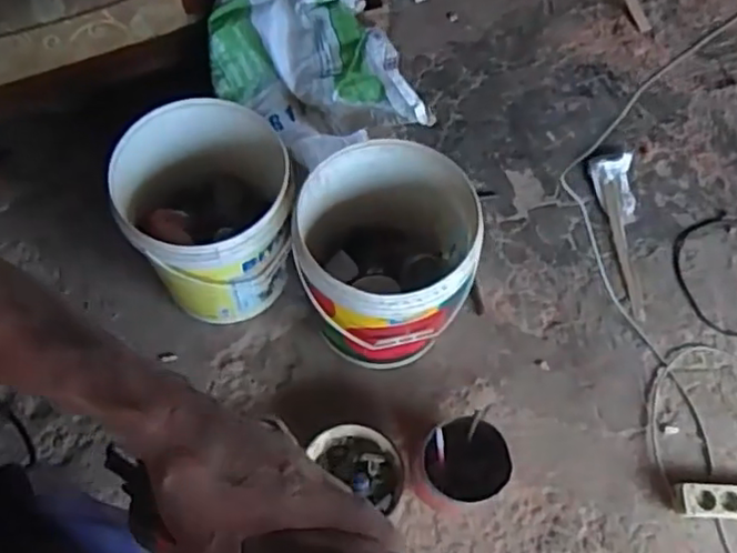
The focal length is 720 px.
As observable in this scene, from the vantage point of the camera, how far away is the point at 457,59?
5.804 feet

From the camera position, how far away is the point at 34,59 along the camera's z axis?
128.5cm

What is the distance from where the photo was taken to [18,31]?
4.088 ft

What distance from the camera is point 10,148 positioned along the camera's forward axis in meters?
1.568

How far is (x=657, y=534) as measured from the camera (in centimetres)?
131.5

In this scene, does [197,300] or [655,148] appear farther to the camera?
[655,148]

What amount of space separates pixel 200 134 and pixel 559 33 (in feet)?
3.270

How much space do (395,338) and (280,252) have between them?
26.6 cm

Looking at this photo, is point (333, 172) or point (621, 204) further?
point (621, 204)

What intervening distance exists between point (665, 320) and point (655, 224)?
22.5 centimetres

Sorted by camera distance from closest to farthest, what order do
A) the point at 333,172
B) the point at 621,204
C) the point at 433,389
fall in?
the point at 333,172
the point at 433,389
the point at 621,204

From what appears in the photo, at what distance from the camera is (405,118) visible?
128.6 centimetres

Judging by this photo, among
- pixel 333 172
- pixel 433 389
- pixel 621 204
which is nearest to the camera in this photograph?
pixel 333 172

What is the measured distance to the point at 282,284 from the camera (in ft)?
4.729

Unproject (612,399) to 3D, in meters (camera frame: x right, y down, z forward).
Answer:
(0.469, 0.237, 1.407)

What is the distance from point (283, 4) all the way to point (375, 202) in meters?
0.392

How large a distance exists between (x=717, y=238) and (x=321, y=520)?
55.74 inches

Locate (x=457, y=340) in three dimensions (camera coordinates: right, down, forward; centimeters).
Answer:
(17.9, 12.9, 145.6)

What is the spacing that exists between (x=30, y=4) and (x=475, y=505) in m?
1.206

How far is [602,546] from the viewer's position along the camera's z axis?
130.0cm

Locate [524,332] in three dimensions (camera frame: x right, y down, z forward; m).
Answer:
(0.314, 0.113, 1.465)

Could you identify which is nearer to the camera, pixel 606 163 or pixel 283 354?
pixel 283 354

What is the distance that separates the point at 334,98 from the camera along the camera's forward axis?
1.323 metres
